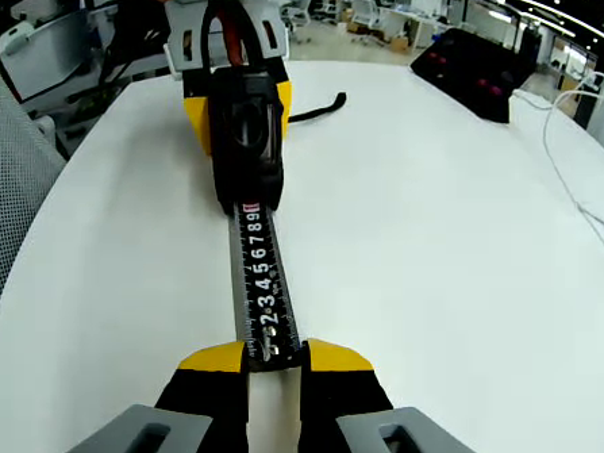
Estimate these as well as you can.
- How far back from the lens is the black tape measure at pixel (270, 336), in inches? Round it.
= 5
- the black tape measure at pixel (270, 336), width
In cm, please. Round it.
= 2
